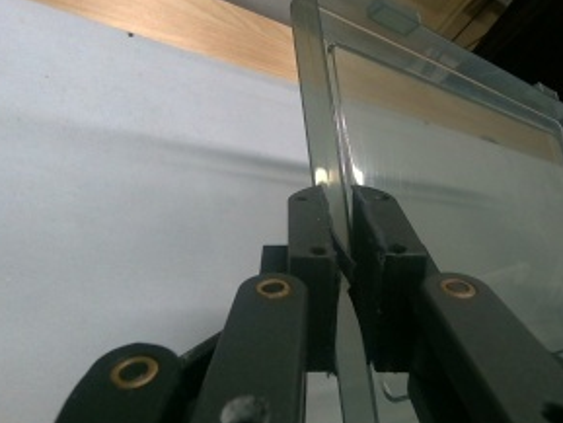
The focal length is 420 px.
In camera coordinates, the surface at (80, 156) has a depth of 0.137 metres.
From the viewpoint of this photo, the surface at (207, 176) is 0.160 metres away.
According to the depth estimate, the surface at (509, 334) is 0.060 metres from the camera.
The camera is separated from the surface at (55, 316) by 0.106 metres.
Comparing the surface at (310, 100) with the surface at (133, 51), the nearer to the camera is the surface at (310, 100).
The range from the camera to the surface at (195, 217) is 0.146 metres.
